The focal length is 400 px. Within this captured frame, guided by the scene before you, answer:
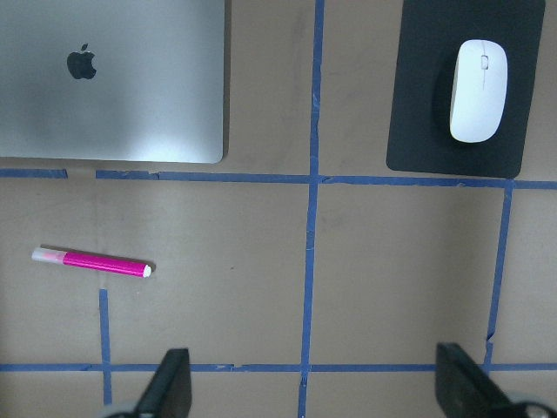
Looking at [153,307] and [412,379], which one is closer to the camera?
[153,307]

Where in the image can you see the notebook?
[113, 86]

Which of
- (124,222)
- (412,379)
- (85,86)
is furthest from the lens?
(412,379)

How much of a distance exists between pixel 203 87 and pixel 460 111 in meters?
0.287

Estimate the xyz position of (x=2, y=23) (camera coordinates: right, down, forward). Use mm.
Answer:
(-293, -195, 421)

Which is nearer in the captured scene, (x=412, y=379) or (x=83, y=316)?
(x=83, y=316)

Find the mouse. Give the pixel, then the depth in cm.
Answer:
(476, 90), 44.7 cm

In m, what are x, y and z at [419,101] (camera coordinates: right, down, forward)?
(0.161, -0.124, 0.467)

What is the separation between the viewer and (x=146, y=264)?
18.79 inches

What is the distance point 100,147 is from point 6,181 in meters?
0.117

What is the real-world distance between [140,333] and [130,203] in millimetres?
160

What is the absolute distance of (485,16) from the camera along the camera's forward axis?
456mm

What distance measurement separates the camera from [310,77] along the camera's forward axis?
456 mm

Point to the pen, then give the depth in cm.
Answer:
(91, 260), 46.9 cm

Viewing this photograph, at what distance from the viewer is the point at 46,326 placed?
48.6cm

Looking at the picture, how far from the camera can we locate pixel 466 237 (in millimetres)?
495

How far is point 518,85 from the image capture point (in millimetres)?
470

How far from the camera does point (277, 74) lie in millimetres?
453

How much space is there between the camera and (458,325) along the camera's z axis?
513 mm

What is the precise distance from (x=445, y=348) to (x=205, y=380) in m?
0.431
